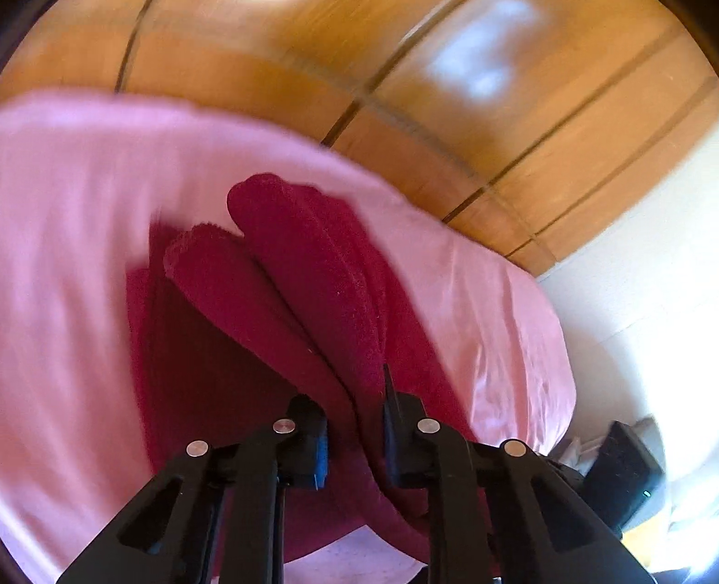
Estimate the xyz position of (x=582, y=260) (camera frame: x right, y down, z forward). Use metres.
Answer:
(0.995, -0.148, 0.979)

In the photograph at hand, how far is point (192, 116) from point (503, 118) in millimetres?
579

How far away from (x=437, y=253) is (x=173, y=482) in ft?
1.788

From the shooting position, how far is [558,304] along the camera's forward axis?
3.523 ft

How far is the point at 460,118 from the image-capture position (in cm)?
45.9

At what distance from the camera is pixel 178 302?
0.607 ft

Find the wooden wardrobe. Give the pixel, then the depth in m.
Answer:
[449,111], 0.444 m

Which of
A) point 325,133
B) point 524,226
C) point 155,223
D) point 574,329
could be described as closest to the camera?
point 155,223

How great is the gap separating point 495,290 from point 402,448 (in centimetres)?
69.2

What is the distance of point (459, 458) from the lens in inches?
2.53

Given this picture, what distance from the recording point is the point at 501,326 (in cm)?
59.7

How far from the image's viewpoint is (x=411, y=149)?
515 millimetres

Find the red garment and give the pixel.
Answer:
[310, 272]

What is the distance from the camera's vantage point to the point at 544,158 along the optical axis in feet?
1.840

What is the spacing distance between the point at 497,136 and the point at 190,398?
0.682 m

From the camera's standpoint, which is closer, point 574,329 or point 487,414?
point 487,414

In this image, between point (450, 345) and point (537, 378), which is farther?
point (537, 378)

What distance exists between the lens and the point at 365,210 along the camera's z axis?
446mm

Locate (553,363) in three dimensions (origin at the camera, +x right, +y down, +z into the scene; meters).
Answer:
(0.627, 0.228, 0.741)
